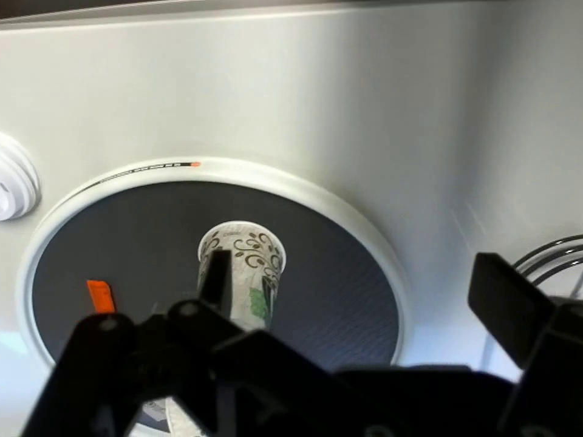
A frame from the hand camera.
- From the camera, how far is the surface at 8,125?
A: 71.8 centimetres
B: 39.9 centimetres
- B
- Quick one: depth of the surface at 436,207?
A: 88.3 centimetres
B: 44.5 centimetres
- B
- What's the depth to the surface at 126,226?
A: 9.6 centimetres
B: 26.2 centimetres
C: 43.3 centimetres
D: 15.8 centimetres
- C
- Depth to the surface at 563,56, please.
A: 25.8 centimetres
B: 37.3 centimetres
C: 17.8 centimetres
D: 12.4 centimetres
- B
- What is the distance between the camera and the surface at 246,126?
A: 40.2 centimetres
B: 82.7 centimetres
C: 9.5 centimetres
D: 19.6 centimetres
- A
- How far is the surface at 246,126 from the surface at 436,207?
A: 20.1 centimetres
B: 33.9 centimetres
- A
